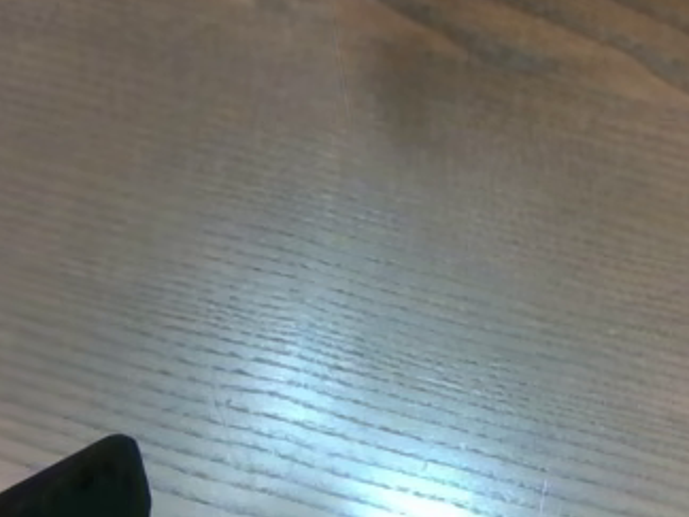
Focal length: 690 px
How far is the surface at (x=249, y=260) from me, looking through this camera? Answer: Roughly 25.6 centimetres
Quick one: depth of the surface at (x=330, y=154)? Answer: Roughly 24.6 centimetres
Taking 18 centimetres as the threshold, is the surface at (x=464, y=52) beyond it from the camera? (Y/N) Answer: Y
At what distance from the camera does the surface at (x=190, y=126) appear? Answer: Roughly 25.2 centimetres
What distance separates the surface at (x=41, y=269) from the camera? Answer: Roughly 26.8 centimetres
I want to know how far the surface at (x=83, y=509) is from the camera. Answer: Roughly 9.0 centimetres
